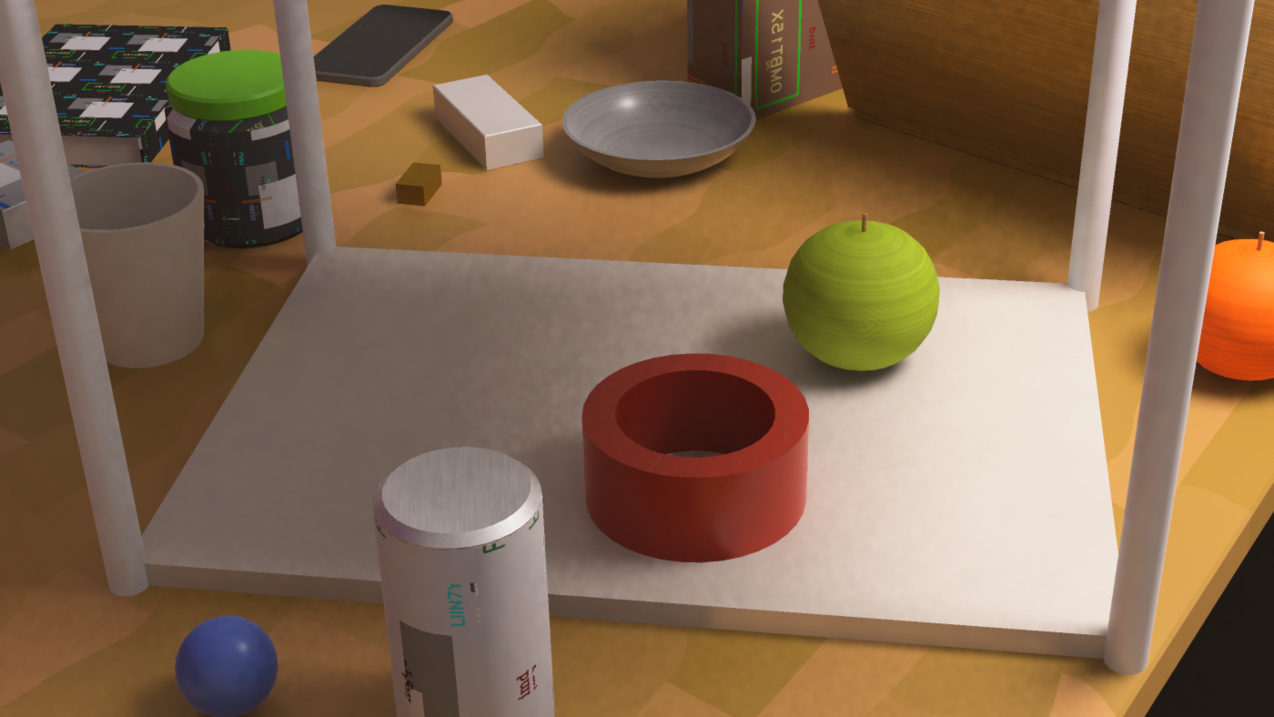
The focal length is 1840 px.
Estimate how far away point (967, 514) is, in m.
0.88
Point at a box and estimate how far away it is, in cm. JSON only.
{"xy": [488, 122], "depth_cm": 125.0}
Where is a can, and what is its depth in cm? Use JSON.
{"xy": [465, 586], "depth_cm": 70.2}
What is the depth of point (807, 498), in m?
0.89
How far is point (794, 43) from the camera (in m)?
1.30
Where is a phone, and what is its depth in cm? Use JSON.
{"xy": [379, 45], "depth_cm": 142.2}
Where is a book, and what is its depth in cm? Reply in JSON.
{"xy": [116, 86], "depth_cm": 132.0}
